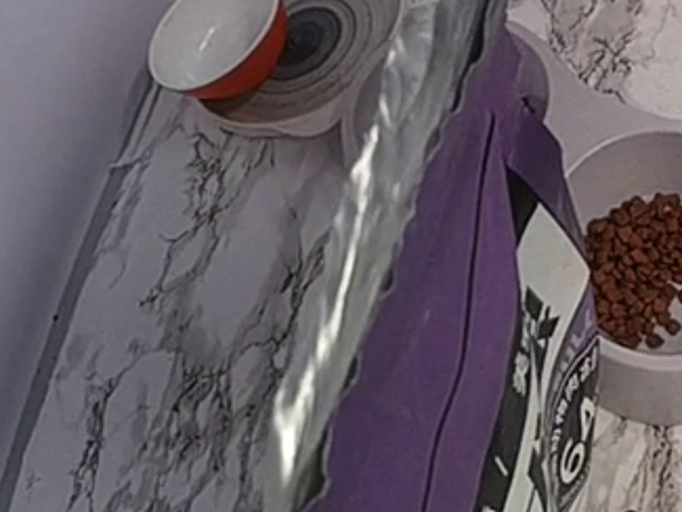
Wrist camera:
Q1. Which one's further back, the spot at pixel 500,435 or the spot at pixel 561,221?
A: the spot at pixel 561,221 B: the spot at pixel 500,435
A1. A

Q2. Guess how far the spot at pixel 636,494 is from the lens.
A: 329 mm B: 1981 mm C: 598 mm D: 1089 mm
A2. A

Q3. So how far away from us is the spot at pixel 454,353 in this picture?
A: 111 mm B: 70 mm
A3. A

Q4. Measure the straight-line distance from the spot at pixel 454,353 to the spot at pixel 500,435.
A: 24 mm B: 52 mm C: 11 mm
A4. A

Q5. How far is the spot at pixel 185,378 from where the picture was taken?
A: 975 mm B: 474 mm
A5. B

Q6. How far from the camera would you say the spot at pixel 569,34 is?
A: 455 mm B: 912 mm C: 1829 mm D: 227 mm
A6. A

Q7. Please report the distance between the lens and the spot at pixel 231,393.
A: 139 mm B: 251 mm C: 453 mm D: 77 mm
A7. C

